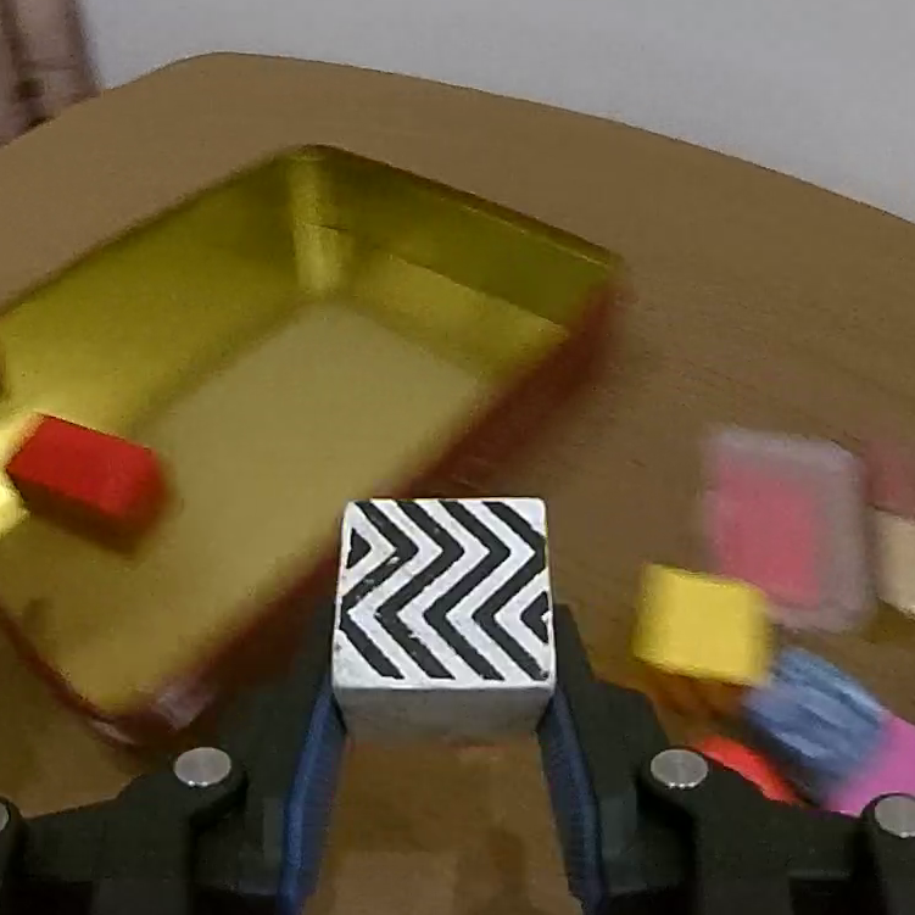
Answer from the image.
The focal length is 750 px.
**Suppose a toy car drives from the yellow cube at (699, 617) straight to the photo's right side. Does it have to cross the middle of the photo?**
no

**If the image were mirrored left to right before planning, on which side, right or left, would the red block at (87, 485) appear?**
right

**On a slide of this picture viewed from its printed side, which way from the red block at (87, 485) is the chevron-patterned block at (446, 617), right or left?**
right

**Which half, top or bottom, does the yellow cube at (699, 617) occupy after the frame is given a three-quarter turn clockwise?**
top

